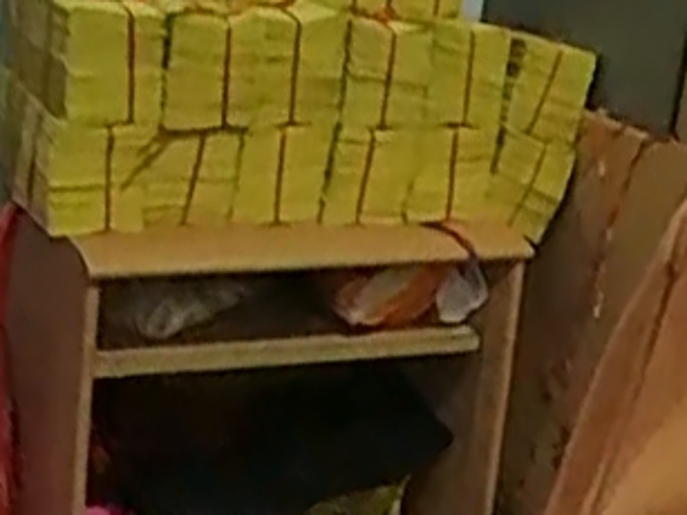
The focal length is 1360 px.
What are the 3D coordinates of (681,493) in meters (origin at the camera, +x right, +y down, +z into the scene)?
(0.053, 0.037, 0.214)

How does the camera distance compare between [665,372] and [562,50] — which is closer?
[665,372]

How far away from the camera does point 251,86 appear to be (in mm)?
1757

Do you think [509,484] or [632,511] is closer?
[632,511]

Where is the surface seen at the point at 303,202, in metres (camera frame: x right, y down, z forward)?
(-0.054, -0.073, 1.817)

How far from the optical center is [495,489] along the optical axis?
1981 mm

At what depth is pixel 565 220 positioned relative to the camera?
1998 millimetres

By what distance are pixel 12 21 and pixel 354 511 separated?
35.06 inches

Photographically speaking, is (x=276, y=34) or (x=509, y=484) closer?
(x=276, y=34)

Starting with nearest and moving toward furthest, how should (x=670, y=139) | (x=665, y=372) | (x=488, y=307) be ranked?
(x=665, y=372)
(x=670, y=139)
(x=488, y=307)

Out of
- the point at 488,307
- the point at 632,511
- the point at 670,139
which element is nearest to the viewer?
the point at 632,511

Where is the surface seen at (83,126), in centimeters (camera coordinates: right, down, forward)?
(-31.6, -15.9, 166.3)

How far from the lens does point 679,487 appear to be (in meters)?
0.22

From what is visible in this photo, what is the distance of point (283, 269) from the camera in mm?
1780

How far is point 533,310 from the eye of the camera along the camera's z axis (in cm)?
194.0

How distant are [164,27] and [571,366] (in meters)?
0.78

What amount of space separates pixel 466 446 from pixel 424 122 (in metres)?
0.49

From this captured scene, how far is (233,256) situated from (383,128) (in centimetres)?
27.1

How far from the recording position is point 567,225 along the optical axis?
1.99 m

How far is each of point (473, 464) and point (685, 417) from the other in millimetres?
1812

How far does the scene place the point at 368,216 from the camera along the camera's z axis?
6.068 feet

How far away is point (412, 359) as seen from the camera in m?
2.00

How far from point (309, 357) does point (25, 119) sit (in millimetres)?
483
